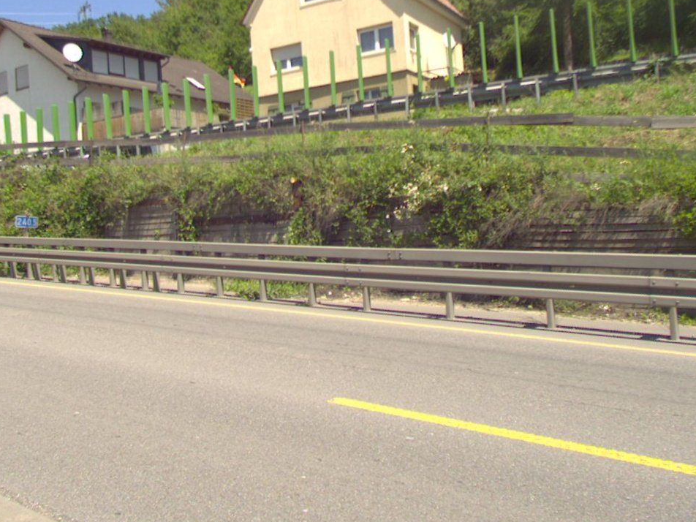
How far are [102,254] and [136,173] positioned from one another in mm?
2057

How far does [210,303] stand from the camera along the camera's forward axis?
1189 cm

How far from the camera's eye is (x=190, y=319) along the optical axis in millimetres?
9968

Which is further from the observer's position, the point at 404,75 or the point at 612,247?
the point at 404,75

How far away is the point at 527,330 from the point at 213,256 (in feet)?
23.5

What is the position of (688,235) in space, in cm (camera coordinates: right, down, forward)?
(435, -34, 1011)

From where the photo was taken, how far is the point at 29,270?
1572 centimetres

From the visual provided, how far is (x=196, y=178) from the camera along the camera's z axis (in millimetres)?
14503

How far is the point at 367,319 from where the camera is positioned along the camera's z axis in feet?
33.4

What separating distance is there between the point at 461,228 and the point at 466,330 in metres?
2.69

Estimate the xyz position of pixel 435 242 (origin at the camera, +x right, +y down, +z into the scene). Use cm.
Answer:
(134, -30, 1183)

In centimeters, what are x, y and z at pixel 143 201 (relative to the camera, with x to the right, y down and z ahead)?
(-442, -123, 1531)

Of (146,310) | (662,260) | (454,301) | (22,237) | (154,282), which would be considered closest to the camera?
(662,260)

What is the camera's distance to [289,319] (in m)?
10.2

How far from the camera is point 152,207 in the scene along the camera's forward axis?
1534 cm

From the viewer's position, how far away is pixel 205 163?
14653 mm

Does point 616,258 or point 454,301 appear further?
point 454,301

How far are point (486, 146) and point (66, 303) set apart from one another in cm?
726

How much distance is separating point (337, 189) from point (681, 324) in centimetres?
616

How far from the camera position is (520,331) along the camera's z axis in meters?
9.07

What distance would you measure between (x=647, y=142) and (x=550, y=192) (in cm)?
201

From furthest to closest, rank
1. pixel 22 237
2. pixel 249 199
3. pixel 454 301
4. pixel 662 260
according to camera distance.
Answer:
pixel 22 237 > pixel 249 199 > pixel 454 301 > pixel 662 260

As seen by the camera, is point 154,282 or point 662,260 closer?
point 662,260
